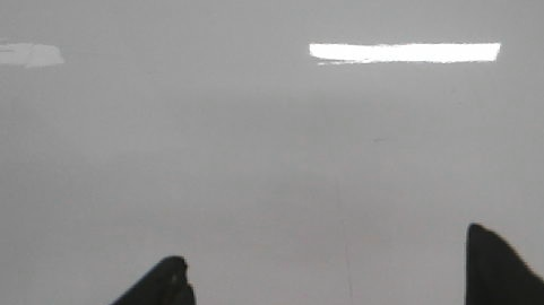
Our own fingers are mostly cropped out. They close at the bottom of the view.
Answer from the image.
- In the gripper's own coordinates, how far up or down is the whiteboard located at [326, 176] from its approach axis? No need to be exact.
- 0.08 m down
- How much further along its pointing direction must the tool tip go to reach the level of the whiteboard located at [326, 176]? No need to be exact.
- 0.23 m
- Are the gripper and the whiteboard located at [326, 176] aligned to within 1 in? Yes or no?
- no
